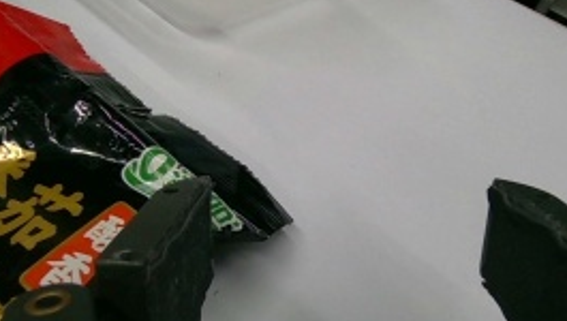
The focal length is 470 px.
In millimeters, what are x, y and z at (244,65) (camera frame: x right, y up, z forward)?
(-20, 50, 248)

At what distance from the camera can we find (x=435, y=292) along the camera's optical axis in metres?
0.170

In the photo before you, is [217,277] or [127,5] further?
[127,5]

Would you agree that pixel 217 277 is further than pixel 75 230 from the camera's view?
Yes

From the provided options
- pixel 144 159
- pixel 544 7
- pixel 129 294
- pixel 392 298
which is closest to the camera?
pixel 129 294

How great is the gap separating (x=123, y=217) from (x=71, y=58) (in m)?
0.080

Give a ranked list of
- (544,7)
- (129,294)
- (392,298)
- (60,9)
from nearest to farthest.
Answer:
(129,294) → (392,298) → (60,9) → (544,7)

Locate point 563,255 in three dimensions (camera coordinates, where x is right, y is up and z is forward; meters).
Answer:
(0.044, -0.015, 0.070)

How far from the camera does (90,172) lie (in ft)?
0.466

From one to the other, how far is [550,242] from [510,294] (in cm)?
1.7

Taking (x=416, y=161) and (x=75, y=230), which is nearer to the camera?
(x=75, y=230)

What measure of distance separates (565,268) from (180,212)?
0.063 metres

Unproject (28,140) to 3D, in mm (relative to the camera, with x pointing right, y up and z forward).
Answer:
(-80, 6, 149)

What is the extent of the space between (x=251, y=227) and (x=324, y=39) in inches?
6.64

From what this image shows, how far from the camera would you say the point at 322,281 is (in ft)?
0.545

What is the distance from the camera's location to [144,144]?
0.149 meters

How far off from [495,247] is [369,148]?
0.133 meters

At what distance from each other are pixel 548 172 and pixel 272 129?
143mm

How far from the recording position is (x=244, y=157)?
202mm

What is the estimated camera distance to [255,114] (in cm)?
22.2

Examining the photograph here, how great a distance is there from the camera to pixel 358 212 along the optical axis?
7.53 inches

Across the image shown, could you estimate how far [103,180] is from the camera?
140mm

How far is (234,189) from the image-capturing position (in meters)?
0.154
